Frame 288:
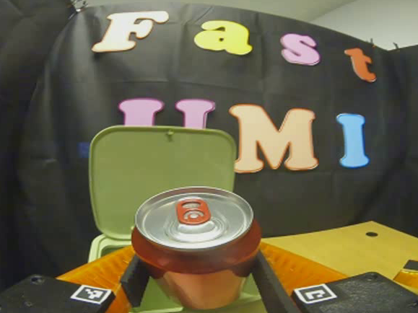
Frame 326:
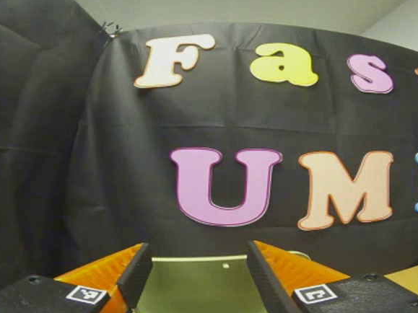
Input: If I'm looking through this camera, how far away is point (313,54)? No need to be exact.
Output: Point (313,54) lies at roughly 67 cm from the camera.
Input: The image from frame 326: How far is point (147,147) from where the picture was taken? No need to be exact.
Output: As far as I can tell, point (147,147) is 71 cm from the camera.
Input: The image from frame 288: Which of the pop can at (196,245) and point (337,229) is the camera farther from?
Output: Of the two, the pop can at (196,245) and point (337,229), the farther is point (337,229).
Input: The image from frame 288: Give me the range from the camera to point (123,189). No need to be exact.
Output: Point (123,189) sits 29 cm from the camera.
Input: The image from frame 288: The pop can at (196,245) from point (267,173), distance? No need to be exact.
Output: The Euclidean distance from the pop can at (196,245) to point (267,173) measures 73 cm.
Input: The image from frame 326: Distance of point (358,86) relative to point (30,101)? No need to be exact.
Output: Going straight from point (30,101) to point (358,86) covers 104 cm.
